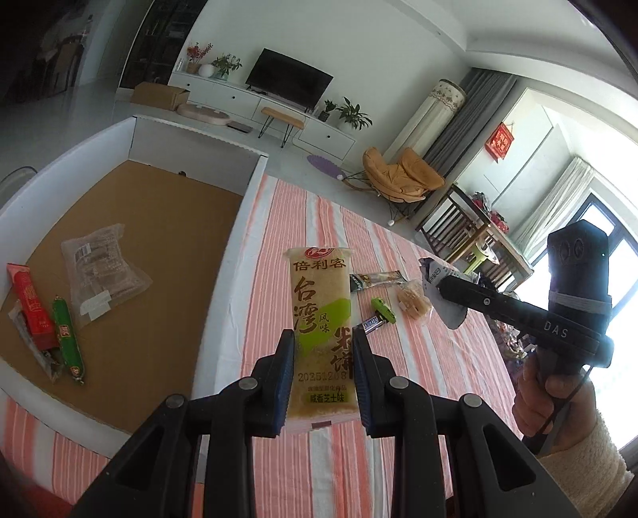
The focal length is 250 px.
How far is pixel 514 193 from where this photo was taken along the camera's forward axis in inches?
89.26

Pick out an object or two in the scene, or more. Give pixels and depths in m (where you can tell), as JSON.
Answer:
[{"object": "white box", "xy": [247, 191]}, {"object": "clear packet", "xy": [101, 271]}, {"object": "long yellow-green rice cracker packet", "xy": [321, 318], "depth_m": 0.123}, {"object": "green sausage stick", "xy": [67, 339]}, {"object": "red packet", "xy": [31, 307]}]

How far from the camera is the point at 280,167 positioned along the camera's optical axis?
1.94m

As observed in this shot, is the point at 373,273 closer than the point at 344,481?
No

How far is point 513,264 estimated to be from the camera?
242.7cm

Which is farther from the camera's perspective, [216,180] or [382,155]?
[382,155]

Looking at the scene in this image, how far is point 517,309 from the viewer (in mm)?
132

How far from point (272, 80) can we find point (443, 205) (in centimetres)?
234.8

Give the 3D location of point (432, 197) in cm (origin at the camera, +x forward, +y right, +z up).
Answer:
(244.7, 122.0, 84.6)

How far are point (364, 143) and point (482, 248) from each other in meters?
1.83

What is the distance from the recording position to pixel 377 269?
0.55m

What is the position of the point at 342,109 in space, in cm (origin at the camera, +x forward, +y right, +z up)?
(232.8, 22.7, 185.5)

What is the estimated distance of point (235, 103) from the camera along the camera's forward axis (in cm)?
207.6

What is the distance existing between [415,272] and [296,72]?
8.694 ft

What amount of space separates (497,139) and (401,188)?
4.236 ft

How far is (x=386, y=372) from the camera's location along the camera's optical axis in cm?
8.7

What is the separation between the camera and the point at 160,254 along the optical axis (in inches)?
11.16

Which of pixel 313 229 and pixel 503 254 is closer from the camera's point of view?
pixel 313 229
